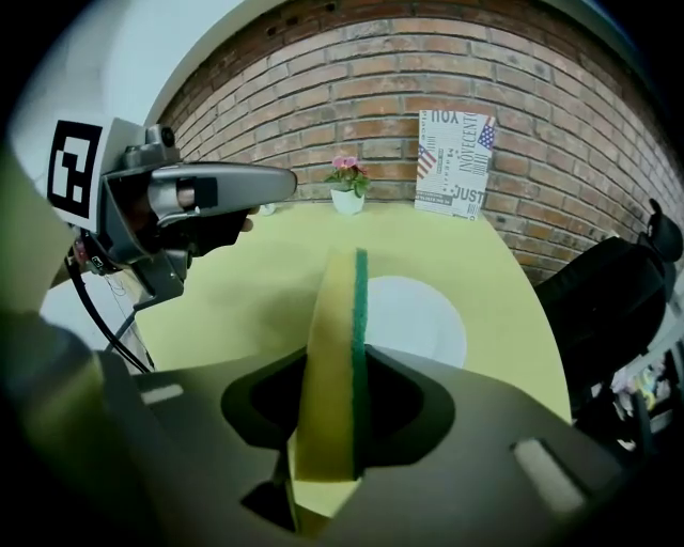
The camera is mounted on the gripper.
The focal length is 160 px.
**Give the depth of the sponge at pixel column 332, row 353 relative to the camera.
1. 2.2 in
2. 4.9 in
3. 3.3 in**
3

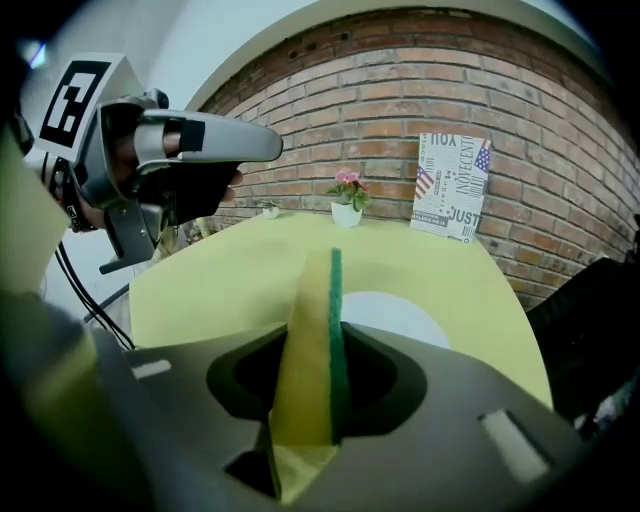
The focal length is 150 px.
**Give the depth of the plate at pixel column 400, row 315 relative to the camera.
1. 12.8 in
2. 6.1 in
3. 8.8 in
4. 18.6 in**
2

